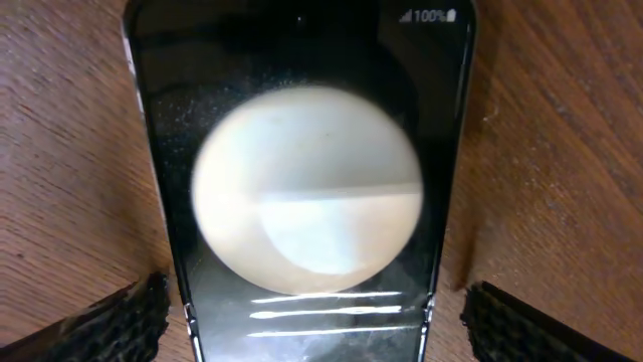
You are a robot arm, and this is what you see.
Query: Homework: given the wrist camera view, must the robot's hand move up or down to point directly at the phone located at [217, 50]?
Result: up
